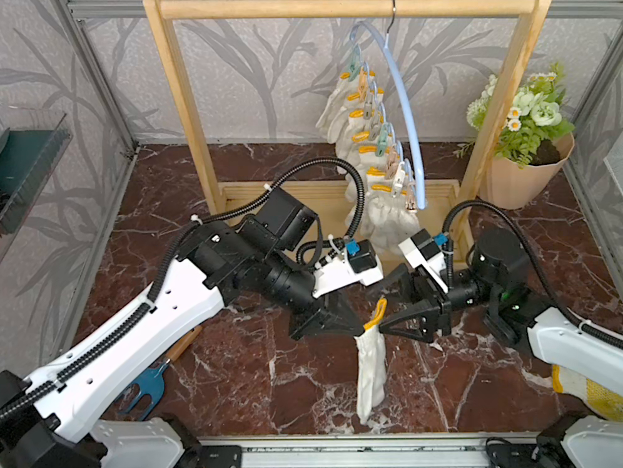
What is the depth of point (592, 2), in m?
0.956
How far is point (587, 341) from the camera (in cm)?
54.1
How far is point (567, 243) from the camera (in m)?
1.038
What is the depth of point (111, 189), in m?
1.193
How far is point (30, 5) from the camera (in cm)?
87.2
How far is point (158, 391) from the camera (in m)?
0.826
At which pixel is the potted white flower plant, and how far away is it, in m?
(536, 139), 0.858 m
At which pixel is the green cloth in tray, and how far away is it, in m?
(17, 162), 0.767 m
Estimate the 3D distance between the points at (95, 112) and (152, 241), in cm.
35.2
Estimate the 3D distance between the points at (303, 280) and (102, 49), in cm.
78.9
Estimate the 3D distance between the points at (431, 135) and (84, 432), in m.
1.046
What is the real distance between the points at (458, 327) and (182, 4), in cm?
75.4
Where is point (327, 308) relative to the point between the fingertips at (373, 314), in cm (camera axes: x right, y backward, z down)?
-6.6, 10.1, -3.6
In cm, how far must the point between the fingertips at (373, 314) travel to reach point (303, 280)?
14.0
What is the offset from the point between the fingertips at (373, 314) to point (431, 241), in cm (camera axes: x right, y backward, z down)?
7.5, 4.6, -11.1
